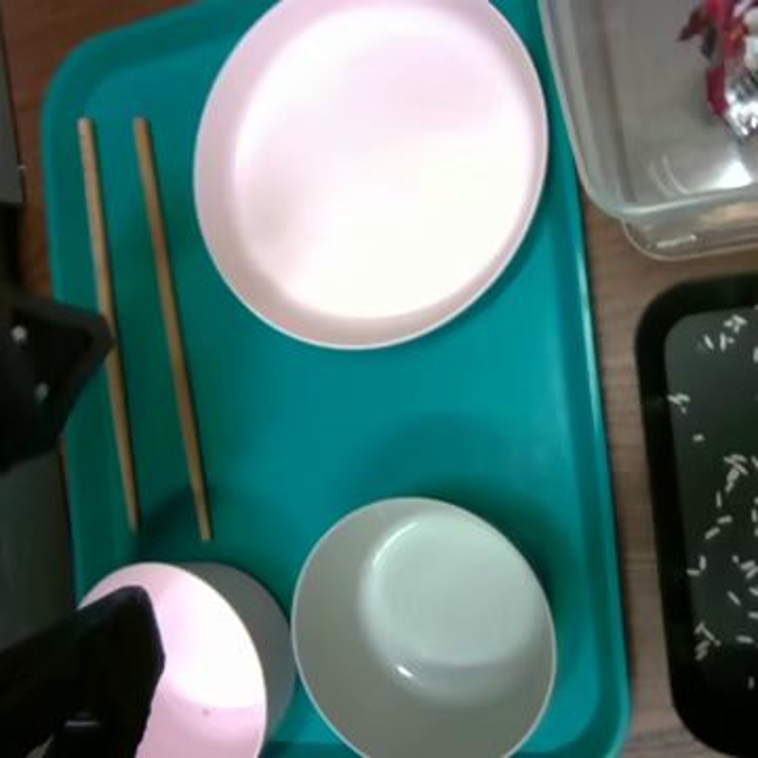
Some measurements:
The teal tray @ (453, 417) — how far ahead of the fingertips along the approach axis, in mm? ~226 mm.
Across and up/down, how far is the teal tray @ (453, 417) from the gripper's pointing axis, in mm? Left 16 mm, down 87 mm.
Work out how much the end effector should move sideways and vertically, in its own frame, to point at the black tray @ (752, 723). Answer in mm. Right 117 mm, down 189 mm.
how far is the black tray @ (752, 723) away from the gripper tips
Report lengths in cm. ~26.0 cm.
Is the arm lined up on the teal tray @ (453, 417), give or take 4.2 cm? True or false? False.
